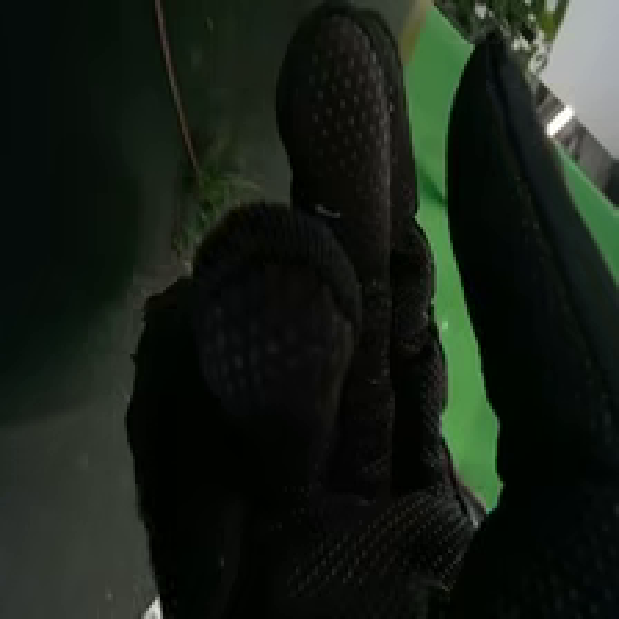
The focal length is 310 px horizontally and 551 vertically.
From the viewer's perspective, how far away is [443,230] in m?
1.264

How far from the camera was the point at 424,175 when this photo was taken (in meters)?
1.236

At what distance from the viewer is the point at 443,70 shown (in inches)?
50.03

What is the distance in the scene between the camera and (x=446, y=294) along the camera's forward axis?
1285 millimetres

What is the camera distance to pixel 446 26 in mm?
1287

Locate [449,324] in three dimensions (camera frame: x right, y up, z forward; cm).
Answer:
(56.4, -4.1, 128.6)

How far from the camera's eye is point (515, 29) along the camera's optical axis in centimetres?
259.3

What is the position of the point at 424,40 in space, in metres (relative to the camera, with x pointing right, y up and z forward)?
(0.464, 0.625, 1.290)

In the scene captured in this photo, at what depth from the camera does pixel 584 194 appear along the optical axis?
1.196 m

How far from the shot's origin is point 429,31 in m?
1.292

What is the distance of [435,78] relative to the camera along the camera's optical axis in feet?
4.167
